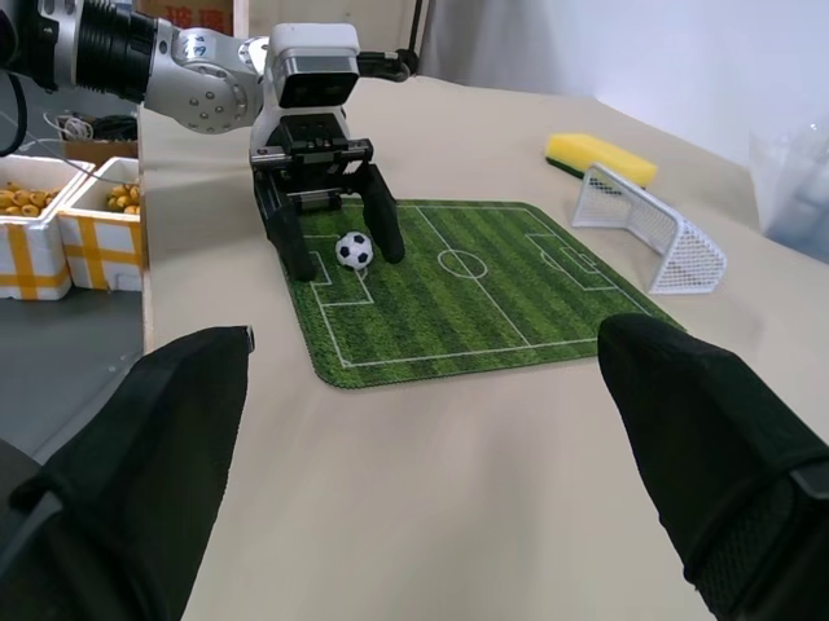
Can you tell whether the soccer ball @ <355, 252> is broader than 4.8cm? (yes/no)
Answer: no
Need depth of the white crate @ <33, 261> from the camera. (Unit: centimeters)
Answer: 127cm
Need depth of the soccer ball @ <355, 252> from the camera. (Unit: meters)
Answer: 0.31m
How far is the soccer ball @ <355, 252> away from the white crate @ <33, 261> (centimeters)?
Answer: 133cm
